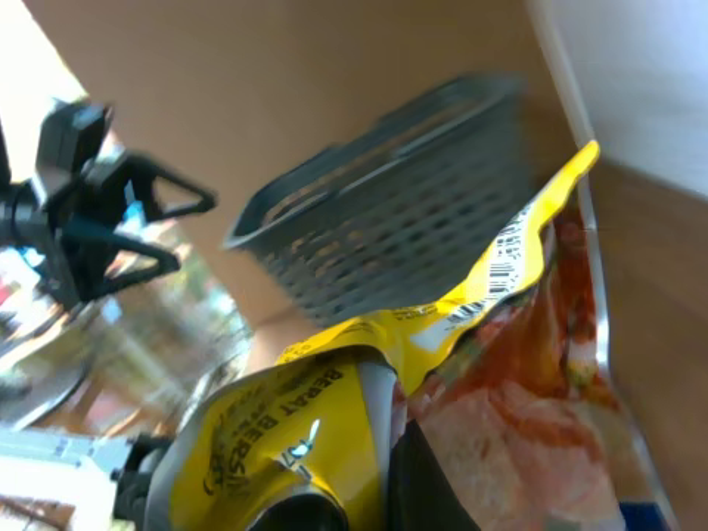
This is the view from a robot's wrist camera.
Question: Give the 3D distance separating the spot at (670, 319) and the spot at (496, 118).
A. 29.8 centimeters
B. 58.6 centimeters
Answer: A

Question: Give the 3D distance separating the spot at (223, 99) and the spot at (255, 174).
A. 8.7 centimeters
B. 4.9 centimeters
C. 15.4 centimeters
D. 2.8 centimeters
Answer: C

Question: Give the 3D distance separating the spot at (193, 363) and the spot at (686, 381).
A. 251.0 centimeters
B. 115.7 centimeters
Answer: A

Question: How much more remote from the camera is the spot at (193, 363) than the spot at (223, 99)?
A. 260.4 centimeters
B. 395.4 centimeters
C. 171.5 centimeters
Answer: C

